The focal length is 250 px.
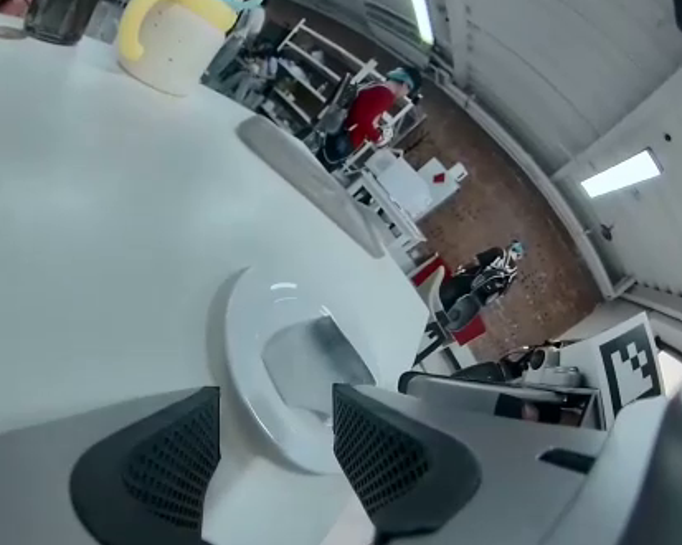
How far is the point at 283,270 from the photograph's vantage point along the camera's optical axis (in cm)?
21.1

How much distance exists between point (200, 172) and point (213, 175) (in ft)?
0.051

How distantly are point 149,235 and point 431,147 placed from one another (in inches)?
161.90

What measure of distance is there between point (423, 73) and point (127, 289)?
4.699 metres

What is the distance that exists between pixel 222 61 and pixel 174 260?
3.206 meters

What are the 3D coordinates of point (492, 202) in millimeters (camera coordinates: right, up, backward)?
(2204, 963, -3377)

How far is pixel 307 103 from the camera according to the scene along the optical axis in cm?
372.4

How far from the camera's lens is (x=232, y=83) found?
288.5cm

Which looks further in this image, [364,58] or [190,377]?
[364,58]

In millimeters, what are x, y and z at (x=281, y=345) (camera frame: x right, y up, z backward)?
(-36, -46, -148)

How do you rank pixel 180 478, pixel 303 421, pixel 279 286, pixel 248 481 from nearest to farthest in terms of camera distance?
1. pixel 180 478
2. pixel 248 481
3. pixel 303 421
4. pixel 279 286

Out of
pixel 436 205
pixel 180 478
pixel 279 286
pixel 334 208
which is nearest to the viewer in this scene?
pixel 180 478

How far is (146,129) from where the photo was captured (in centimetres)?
16.5

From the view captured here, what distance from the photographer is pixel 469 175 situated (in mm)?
3410

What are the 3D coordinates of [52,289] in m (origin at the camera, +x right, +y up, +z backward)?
(-0.119, -0.009, -0.061)

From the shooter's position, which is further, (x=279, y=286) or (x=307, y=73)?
(x=307, y=73)

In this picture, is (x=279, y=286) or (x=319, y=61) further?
(x=319, y=61)

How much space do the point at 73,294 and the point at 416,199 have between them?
197.0cm

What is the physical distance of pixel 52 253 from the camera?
0.216 ft

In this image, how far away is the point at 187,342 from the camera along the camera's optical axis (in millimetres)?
107

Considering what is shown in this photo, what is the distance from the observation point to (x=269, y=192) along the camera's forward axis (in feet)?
0.957

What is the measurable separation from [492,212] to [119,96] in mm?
4095

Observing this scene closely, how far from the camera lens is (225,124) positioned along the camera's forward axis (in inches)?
12.53
